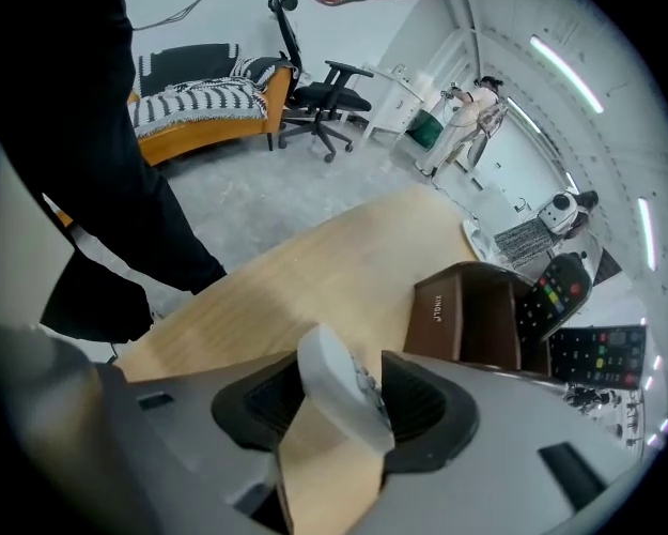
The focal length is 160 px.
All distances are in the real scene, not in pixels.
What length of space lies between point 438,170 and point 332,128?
2013 mm

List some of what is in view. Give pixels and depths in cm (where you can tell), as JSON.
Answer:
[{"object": "remote", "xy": [339, 383]}, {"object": "brown holder", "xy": [456, 317], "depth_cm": 10.8}]

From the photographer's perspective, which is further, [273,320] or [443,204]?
[443,204]

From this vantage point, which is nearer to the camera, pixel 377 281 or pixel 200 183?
pixel 377 281

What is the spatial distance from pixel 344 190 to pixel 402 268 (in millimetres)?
934

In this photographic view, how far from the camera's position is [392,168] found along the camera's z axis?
146.6cm

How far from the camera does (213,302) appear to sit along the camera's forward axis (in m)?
0.109

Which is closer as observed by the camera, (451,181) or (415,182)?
(415,182)

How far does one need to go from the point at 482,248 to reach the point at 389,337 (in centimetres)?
35.9

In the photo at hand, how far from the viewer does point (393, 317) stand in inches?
6.16

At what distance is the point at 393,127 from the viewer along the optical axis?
1796mm

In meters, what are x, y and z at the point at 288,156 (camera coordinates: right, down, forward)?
(-0.314, -0.750, 0.960)

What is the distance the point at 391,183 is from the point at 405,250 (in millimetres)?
1349

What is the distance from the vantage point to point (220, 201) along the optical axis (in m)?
0.650

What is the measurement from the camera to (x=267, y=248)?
2.096 feet

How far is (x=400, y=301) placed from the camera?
0.168m

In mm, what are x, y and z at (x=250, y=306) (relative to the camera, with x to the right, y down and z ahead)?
(-66, 30, 118)

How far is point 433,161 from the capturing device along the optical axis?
5.276ft
